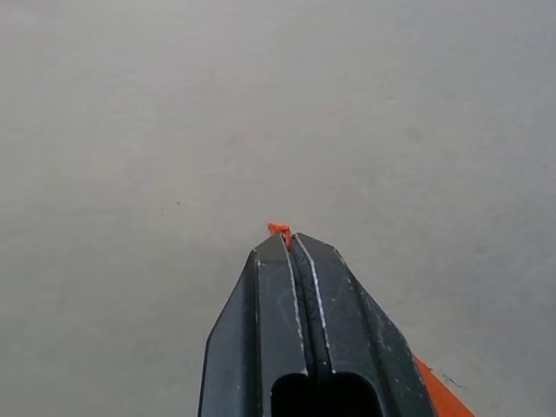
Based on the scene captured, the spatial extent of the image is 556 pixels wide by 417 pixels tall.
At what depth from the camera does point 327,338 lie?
0.062 metres

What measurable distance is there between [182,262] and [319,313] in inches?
2.16

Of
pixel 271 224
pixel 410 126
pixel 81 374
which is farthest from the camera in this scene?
pixel 410 126

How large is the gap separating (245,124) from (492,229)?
0.082m

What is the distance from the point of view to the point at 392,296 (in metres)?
0.114

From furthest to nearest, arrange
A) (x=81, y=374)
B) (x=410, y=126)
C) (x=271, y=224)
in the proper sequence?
(x=410, y=126) → (x=271, y=224) → (x=81, y=374)

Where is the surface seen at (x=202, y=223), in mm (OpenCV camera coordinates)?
(-21, 4, 118)

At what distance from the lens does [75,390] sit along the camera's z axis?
0.090m

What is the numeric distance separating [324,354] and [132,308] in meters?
0.059

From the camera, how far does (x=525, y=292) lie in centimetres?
11.9

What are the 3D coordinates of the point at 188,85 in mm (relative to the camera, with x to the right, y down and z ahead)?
(-31, -42, 147)

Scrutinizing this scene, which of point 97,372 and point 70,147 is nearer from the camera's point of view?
point 97,372

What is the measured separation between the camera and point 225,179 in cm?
12.7

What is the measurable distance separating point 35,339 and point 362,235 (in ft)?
0.285

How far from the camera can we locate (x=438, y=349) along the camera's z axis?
10.6 centimetres

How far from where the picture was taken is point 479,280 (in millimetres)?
120

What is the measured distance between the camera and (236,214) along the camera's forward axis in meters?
0.121

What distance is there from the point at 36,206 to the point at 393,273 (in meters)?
0.098

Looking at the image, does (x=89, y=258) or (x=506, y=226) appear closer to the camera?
(x=89, y=258)

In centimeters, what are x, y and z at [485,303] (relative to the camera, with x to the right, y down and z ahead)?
(5.4, 2.5, 11.6)

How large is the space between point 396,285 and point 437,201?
0.113ft

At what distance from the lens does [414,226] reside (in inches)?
5.08

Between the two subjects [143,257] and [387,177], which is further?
[387,177]
